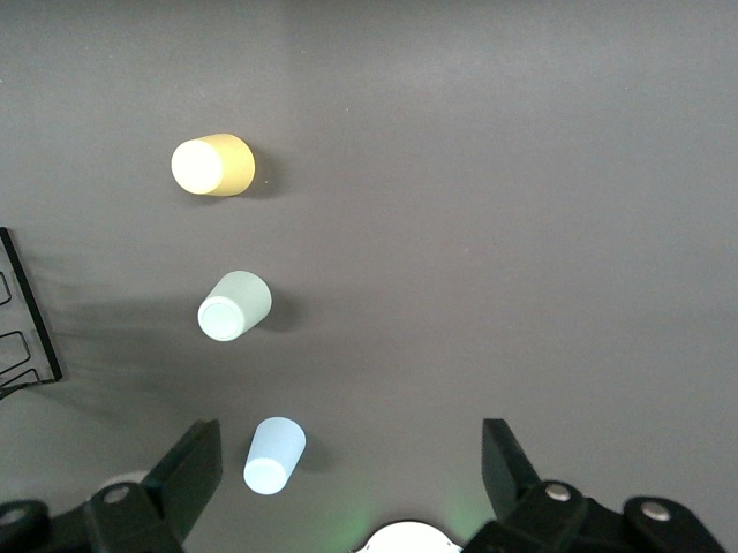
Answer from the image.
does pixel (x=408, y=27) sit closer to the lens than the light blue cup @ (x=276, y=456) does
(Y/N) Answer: Y
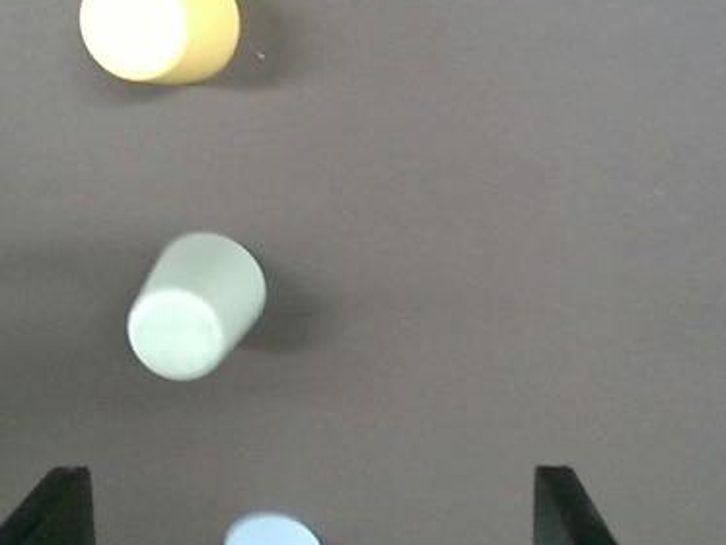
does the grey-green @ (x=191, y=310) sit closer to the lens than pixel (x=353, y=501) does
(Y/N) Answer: Y
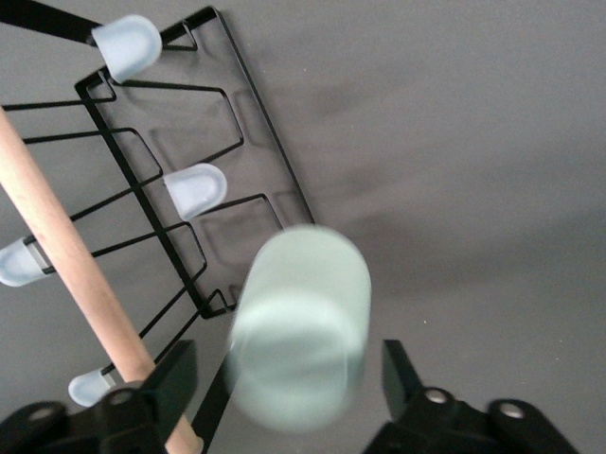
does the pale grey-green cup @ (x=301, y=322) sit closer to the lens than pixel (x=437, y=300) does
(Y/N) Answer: Y
